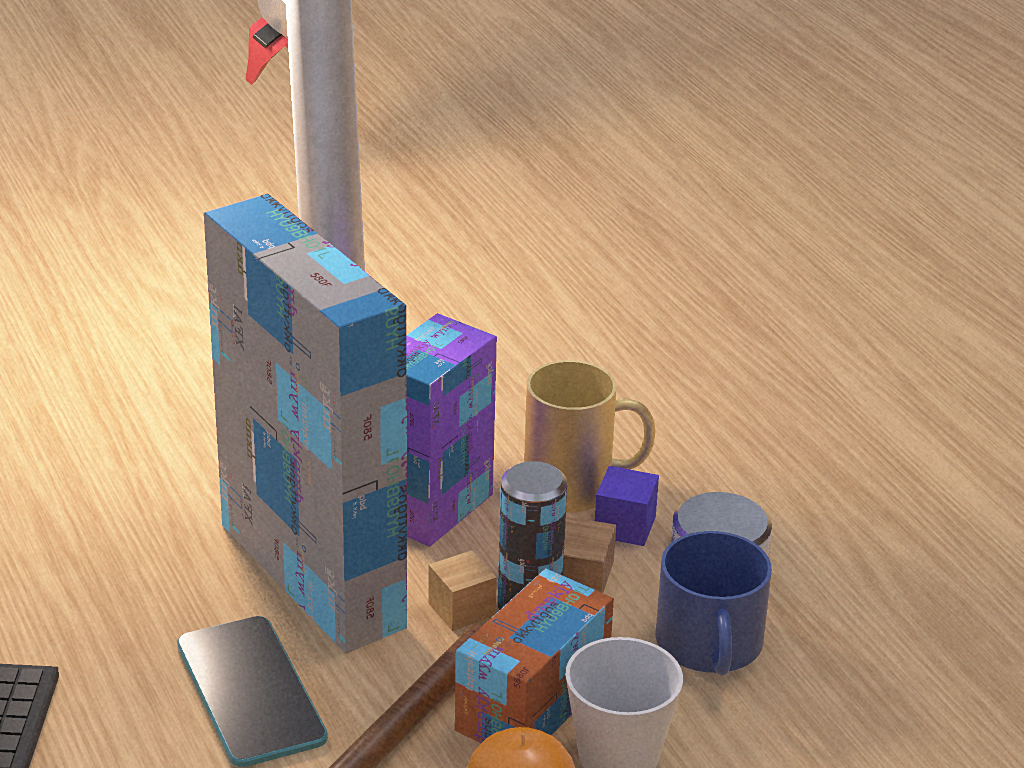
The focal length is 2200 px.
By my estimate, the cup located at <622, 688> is 1.69 metres from the camera.
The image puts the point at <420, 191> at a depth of 2.43 metres.
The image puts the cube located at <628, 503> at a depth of 1.88 metres.
